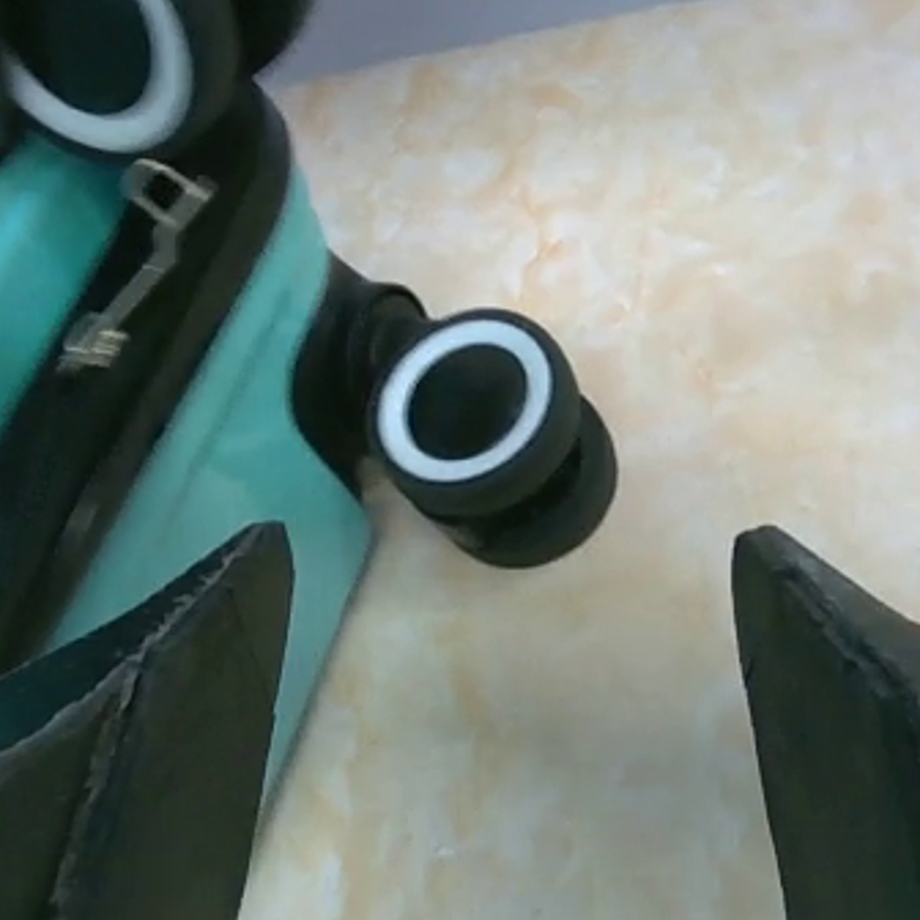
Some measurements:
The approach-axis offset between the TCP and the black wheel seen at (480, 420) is 8.5 centimetres.
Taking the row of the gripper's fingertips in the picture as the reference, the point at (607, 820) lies below it.
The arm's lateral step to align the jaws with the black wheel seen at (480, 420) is 0.8 centimetres left.
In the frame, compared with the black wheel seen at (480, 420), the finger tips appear lower.
